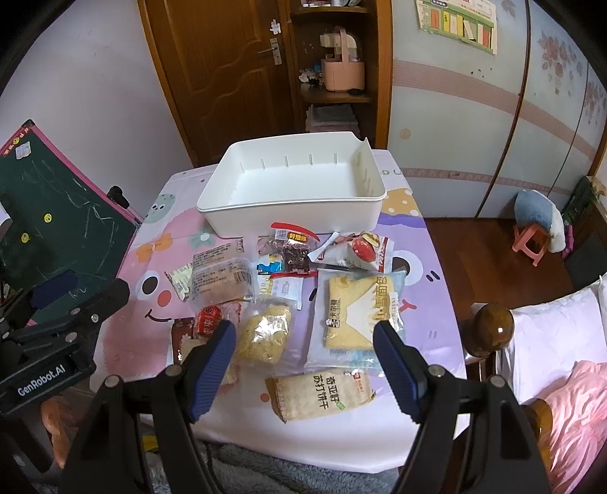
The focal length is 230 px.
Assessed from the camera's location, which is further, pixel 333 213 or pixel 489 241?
pixel 489 241

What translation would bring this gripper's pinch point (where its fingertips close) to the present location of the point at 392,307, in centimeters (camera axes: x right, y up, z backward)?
(11.2, -2.1, -14.8)

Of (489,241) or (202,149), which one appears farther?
(202,149)

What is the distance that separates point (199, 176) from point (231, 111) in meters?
1.063

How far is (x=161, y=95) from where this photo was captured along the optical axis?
3.378 ft

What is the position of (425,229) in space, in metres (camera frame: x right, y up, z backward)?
(0.227, 0.060, -0.388)

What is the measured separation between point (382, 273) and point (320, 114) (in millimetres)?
1191

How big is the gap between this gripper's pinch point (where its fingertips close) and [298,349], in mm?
184

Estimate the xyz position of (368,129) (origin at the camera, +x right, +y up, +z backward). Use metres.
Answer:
(0.301, 0.621, -0.932)

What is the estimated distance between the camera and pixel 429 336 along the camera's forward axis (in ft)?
0.917

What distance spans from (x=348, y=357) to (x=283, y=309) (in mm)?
105

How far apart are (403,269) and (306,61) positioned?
4.565 ft

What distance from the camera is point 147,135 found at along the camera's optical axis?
100.3 centimetres

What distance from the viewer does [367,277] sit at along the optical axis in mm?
316

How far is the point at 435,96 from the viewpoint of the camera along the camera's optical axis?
66.5cm

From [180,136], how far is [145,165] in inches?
19.10

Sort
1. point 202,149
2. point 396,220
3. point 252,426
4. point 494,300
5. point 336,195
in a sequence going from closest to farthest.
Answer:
1. point 252,426
2. point 396,220
3. point 336,195
4. point 494,300
5. point 202,149

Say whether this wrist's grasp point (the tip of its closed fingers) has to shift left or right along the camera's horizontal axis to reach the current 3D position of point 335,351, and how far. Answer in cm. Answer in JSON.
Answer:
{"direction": "right", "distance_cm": 3.8}

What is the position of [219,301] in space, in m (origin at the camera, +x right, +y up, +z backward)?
(-0.122, -0.056, -0.317)

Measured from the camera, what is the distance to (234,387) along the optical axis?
0.889 ft

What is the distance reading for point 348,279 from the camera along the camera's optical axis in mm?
321

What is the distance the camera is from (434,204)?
1173mm

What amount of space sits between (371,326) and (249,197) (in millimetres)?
373

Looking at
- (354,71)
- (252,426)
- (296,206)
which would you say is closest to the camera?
(252,426)

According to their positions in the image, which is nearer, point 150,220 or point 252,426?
point 252,426

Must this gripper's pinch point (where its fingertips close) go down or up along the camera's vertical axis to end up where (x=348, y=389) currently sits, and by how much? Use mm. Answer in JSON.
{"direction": "down", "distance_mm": 117}

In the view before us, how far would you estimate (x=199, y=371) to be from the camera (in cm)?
7.6
